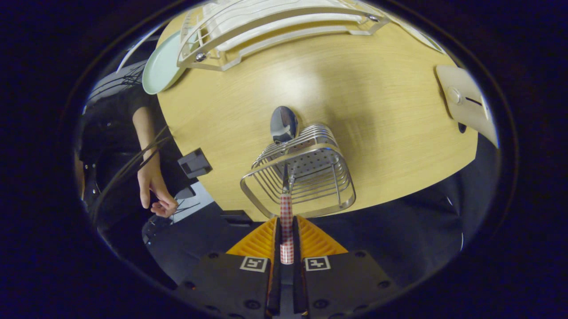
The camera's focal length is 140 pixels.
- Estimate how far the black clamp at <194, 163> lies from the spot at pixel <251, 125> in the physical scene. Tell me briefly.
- About 16.1 centimetres apart.
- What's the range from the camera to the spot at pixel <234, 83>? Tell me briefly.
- Roughly 17.3 centimetres.
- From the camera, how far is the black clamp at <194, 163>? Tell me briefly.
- About 25.4 centimetres from the camera.
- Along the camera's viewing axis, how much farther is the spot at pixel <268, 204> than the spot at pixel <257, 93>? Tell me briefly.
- Around 11.7 centimetres deeper.
